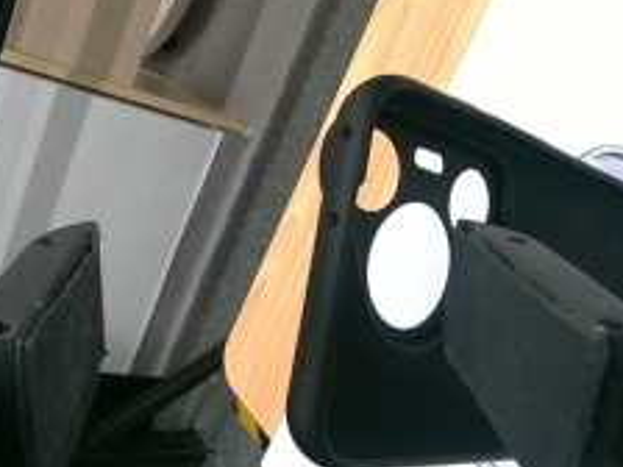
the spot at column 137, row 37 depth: 125 centimeters
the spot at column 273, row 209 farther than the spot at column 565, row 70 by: 112 centimeters
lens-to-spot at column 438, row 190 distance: 15 centimeters
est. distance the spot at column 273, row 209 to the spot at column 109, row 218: 38 centimeters
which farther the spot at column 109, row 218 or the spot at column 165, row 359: the spot at column 165, row 359
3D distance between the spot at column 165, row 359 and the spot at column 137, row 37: 85 centimeters
